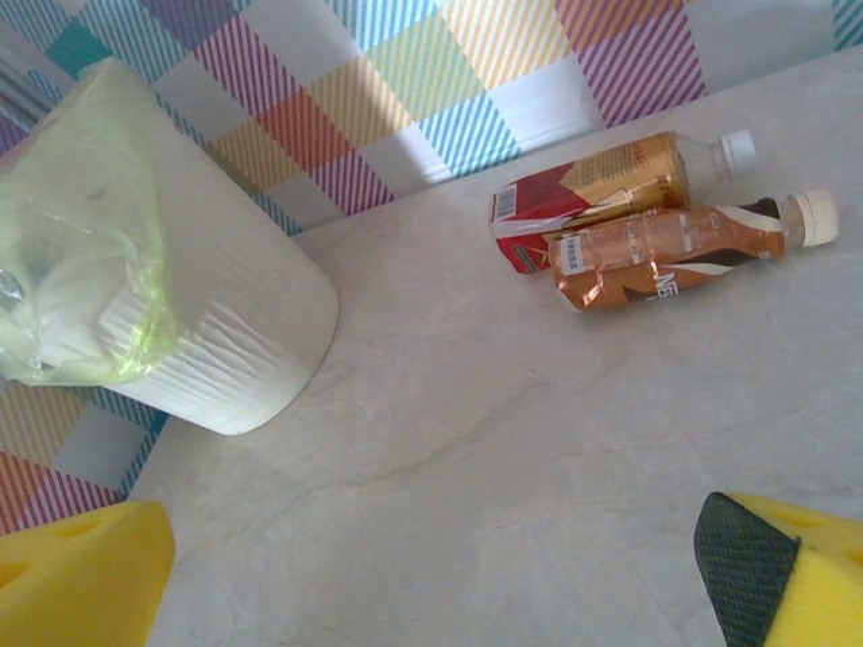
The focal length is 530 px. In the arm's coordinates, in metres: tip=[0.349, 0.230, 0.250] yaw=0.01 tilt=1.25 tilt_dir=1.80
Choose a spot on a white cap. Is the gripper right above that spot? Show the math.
White cap: at (816, 205)
Going straight down, the gripper lands: below the picture
Gap right in the picture ≈ 0.138 m
Gap up in the picture ≈ 0.219 m
Picture right, in the arm's axes = (cos(yaw), sin(yaw)) = (cos(0.01), sin(0.01)) = (1.000, 0.010)
Picture up, in the arm's axes = (-sin(yaw), cos(yaw)) = (-0.010, 1.000)
Move = gap right × picture right + gap up × picture up = 0.138 × (1.000, 0.010) + 0.219 × (-0.010, 1.000) = (0.136, 0.220) m
Target = tip + move = (0.349, 0.230) + (0.136, 0.220) = (0.485, 0.450) m
Distance to move = √(0.136² + 0.220²) = 0.259 m
Lined up (within 0.02 m)? 0.259 ≥ 0.02, so no
